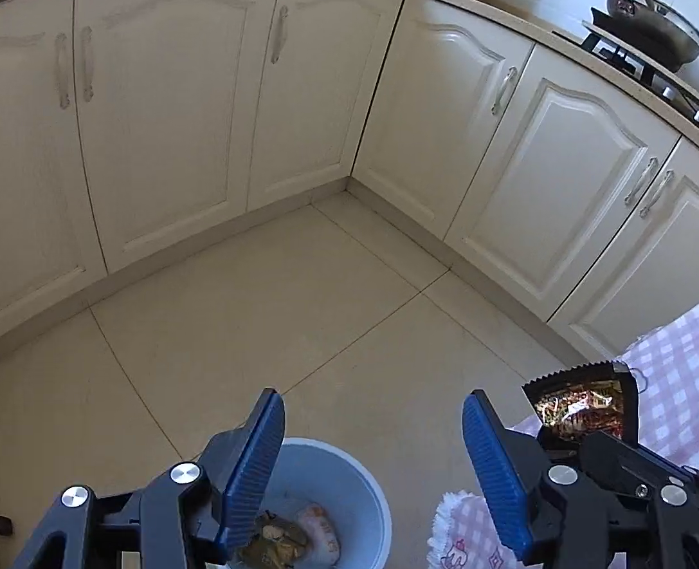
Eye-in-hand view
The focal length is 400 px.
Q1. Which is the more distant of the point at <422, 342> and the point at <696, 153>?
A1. point at <422, 342>

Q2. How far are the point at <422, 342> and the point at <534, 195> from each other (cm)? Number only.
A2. 49

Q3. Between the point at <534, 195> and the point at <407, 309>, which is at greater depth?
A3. point at <407, 309>

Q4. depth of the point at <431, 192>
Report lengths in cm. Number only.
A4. 117

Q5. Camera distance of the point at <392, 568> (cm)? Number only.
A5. 62

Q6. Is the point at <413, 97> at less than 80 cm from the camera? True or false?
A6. False.

